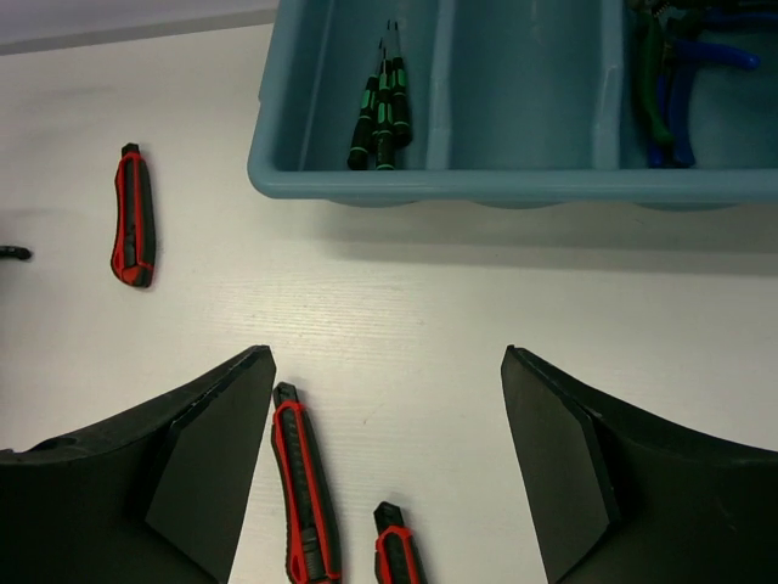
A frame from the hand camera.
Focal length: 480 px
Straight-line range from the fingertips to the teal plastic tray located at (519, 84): 0.347 meters.
